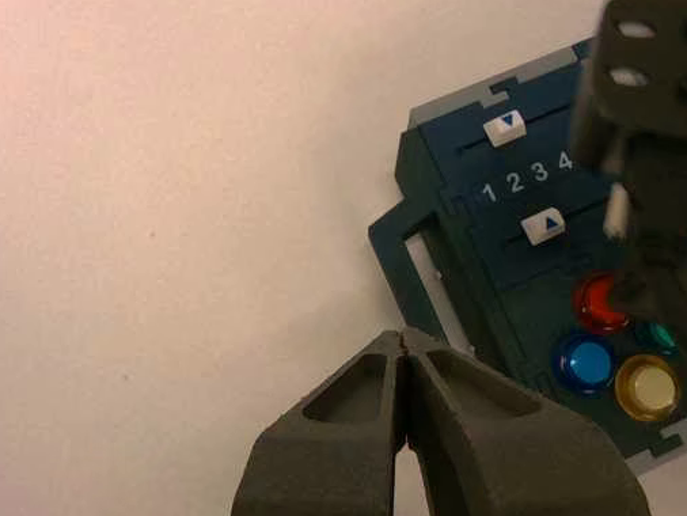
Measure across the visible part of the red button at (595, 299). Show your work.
True size ~ 3.0 cm
Opposite edges: (588, 278), (608, 333)
Size in pixels = sqrt((608 - 588)**2 + (333 - 278)**2) = 59 px
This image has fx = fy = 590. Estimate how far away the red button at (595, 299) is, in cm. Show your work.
Distance from the camera = focal length * true size / size in pixels = 590 * 3.0 / 59 = 30.0 cm
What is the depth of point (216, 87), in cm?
41.6
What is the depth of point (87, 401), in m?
0.378
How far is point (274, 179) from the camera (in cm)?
40.4
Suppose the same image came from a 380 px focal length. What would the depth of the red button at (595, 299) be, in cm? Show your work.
Distance from the camera = focal length * true size / size in pixels = 380 * 3.0 / 59 = 19.3 cm
